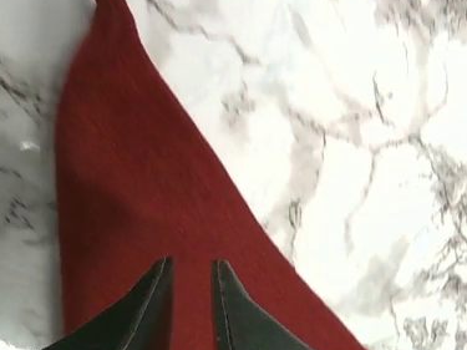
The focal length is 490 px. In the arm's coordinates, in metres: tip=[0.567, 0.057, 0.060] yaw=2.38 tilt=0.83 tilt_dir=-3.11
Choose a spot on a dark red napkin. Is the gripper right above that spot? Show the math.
Dark red napkin: at (147, 193)
Where the gripper would land: (136, 238)
Gap right in the picture ≈ 0.005 m
Gap up in the picture ≈ 0.016 m
Picture right, in the arm's axes = (cos(yaw), sin(yaw)) = (cos(2.38), sin(2.38)) = (-0.724, 0.690)
Picture up, in the arm's axes = (-sin(yaw), cos(yaw)) = (-0.690, -0.724)
Move = gap right × picture right + gap up × picture up = 0.005 × (-0.724, 0.690) + 0.016 × (-0.690, -0.724) = (-0.015, -0.008) m
New position = tip + move = (0.567, 0.057) + (-0.015, -0.008) = (0.552, 0.049) m
Distance to move = √((-0.015)² + (-0.008)²) = 0.017 m
Lined up (within 0.02 m)? 0.017 < 0.02, so yes
